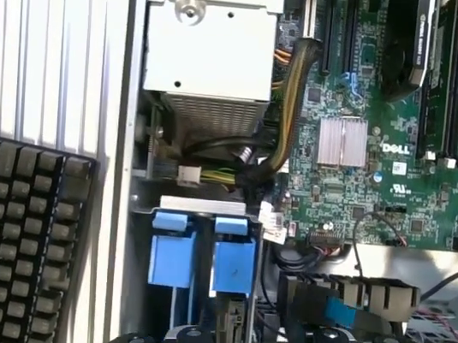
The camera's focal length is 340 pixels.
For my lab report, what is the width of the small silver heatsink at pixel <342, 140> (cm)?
4 centimetres.
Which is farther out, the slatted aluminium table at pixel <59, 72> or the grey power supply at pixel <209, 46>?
The slatted aluminium table.
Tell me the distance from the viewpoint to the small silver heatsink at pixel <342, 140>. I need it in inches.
12 inches.
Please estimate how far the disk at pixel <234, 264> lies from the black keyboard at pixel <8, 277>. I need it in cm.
24 centimetres.
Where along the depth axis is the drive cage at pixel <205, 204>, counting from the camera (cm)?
18 centimetres.
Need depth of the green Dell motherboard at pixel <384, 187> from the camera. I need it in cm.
32 centimetres.
